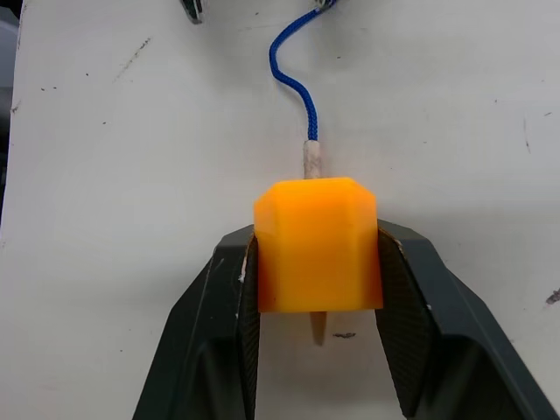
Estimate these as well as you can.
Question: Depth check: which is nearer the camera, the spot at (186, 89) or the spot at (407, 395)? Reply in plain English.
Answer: The spot at (407, 395) is nearer the lens.

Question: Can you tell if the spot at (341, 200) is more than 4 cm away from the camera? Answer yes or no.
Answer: Yes

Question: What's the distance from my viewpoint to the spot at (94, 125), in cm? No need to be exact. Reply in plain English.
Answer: The camera is 11 cm from the spot at (94, 125).

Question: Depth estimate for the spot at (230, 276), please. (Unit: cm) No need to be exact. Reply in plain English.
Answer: Approximately 7 cm.

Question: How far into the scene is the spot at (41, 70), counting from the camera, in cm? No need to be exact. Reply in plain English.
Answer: Close to 12 cm.

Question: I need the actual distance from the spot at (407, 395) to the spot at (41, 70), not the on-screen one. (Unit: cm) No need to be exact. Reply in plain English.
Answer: I'd say 15 cm.

